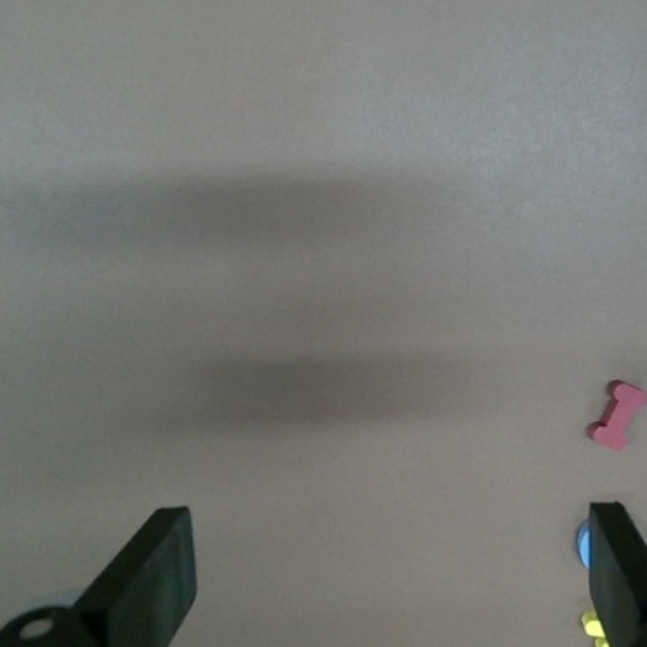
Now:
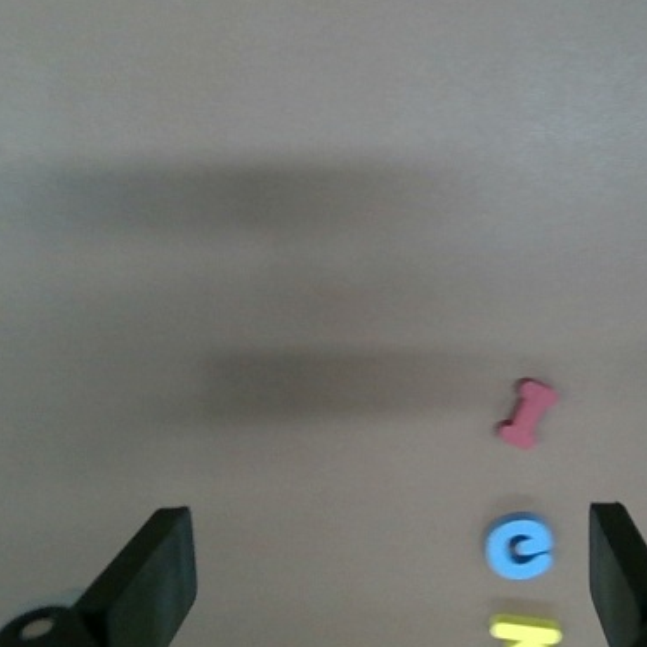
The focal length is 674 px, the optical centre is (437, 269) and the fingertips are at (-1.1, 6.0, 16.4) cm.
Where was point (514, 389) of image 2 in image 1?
[606, 391]
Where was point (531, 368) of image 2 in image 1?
[622, 371]
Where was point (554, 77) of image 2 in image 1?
[643, 90]
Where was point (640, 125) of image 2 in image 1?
out of view
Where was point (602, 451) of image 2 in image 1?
out of view
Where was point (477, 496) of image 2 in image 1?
[568, 497]
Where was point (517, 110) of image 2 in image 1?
[608, 122]
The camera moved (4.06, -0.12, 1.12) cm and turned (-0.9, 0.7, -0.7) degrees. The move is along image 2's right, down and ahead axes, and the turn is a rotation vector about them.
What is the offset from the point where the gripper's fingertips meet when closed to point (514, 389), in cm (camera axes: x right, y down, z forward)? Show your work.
In image 1: (606, 391)
Lens distortion: small
Without the rotation = (606, 391) rotated by (0.9, -0.7, 0.7) degrees = (595, 382)
Disparity in x = 595 − 514 = 81 px
Pixels from centre = 595 − 437 = 158 px
Depth = (focal length × move right − pixels from centre × move ahead) ÷ disparity = (674 × 4.06 − 158 × 1.12) ÷ 81 = (2736.44 − 176.96) ÷ 81 = 2559.48 ÷ 81 = 31.6 cm
Right of the camera = (x − centre x) × depth ÷ focal length = (514 − 437) × 31.6 ÷ 674 = 3.6 cm
Down from the camera = (y − centre y) × depth ÷ focal length = (389 − 269) × 31.6 ÷ 674 = 5.6 cm
From the fingertips = (right, down, depth) − fingertips = (3.6, 5.6, 31.6) − (-1.1, 6.0, 16.4) = (4.7, -0.4, 15.2) cm
If I closed now, would that point be between the fingertips? no
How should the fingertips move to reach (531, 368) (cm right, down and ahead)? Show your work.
In image 1: (622, 371)
Lens distortion: small
Without the rotation = (622, 371) rotated by (0.9, -0.7, 0.7) degrees = (612, 362)
Disparity in x = 612 − 531 = 81 px
Pixels from centre = 612 − 437 = 175 px
Depth = (focal length × move right − pixels from centre × move ahead) ÷ disparity = (674 × 4.06 − 175 × 1.12) ÷ 81 = (2736.44 − 196) ÷ 81 = 2540.44 ÷ 81 = 31.4 cm
Right of the camera = (x − centre x) × depth ÷ focal length = (531 − 437) × 31.4 ÷ 674 = 4.4 cm
Down from the camera = (y − centre y) × depth ÷ focal length = (368 − 269) × 31.4 ÷ 674 = 4.6 cm
From the fingertips = (right, down, depth) − fingertips = (4.4, 4.6, 31.4) − (-1.1, 6.0, 16.4) = (5.5, -1.4, 15.0) cm
If I closed now, would that point be between the fingertips? no
